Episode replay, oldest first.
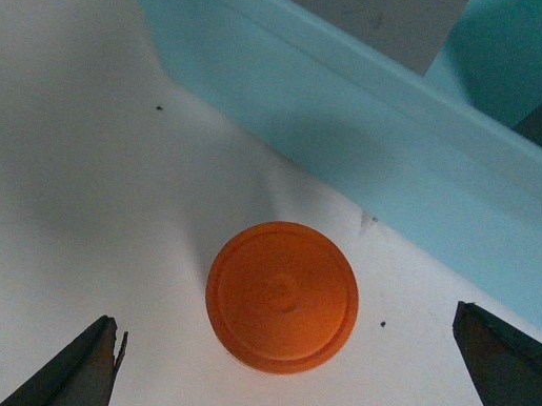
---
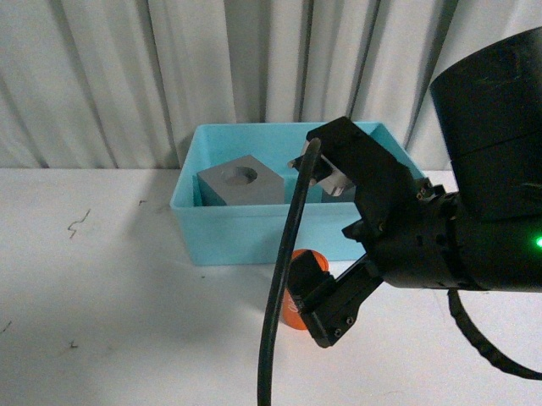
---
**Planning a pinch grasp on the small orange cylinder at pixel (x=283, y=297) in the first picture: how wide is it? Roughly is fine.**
~45 millimetres

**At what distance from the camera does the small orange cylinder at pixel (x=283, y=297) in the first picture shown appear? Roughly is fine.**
~125 millimetres

